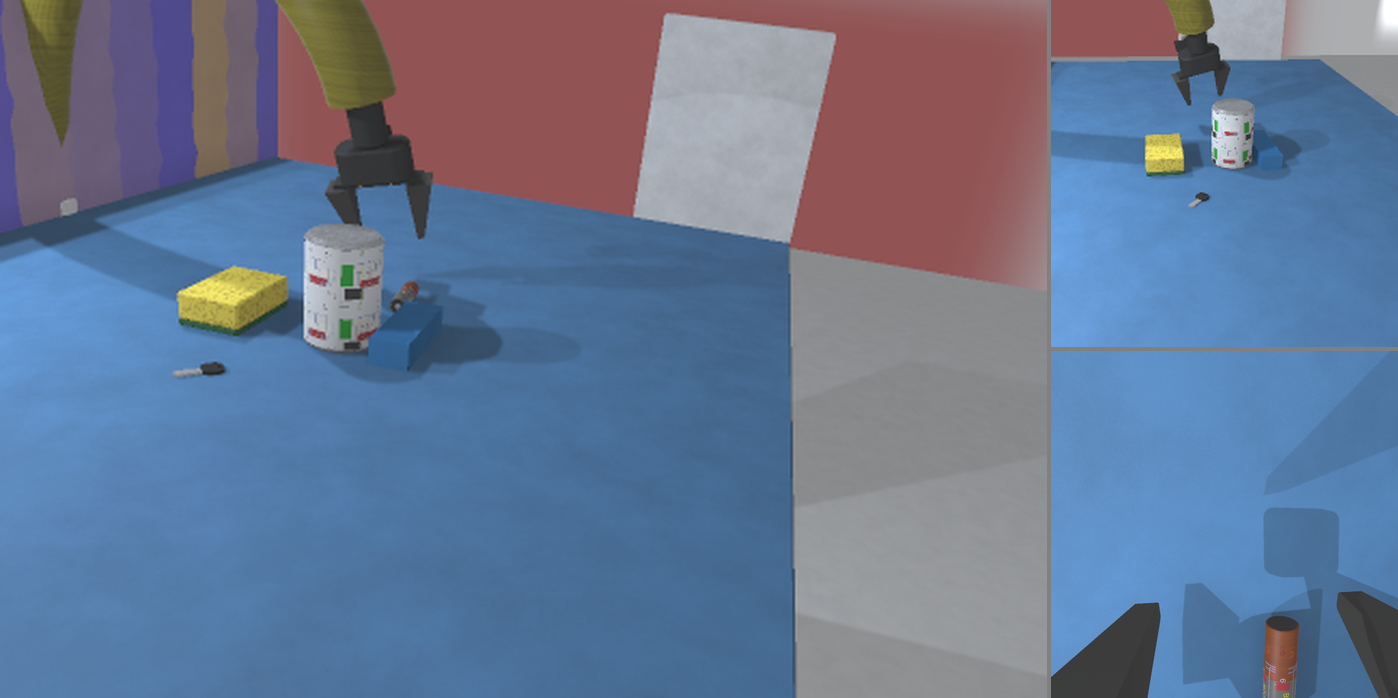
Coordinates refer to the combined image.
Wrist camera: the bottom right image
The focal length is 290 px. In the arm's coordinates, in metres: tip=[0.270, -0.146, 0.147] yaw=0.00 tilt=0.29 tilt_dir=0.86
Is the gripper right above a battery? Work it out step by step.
Battery: pixel (1280, 657)
Where the gripper would land: (1218, 563)
Error right in the picture ≈ 0.027 m
Error up in the picture ≈ -0.050 m
Picture right, in the arm's axes = (cos(yaw), sin(yaw)) = (cos(0.00), sin(0.00)) = (1.000, 0.000)
Picture up, in the arm's axes = (-sin(yaw), cos(yaw)) = (0.000, 1.000)
Move = error right · picture right + error up · picture up = 0.027 · (1.000, 0.000) + (-0.050) · (0.000, 1.000) = (0.027, -0.050) m
New position = tip + move = (0.270, -0.146) + (0.027, -0.050) = (0.297, -0.196) m
Length of the move = √(0.027² + (-0.050)²) = 0.057 m
Lined up (within 0.02 m)? 0.057 ≥ 0.02, so no
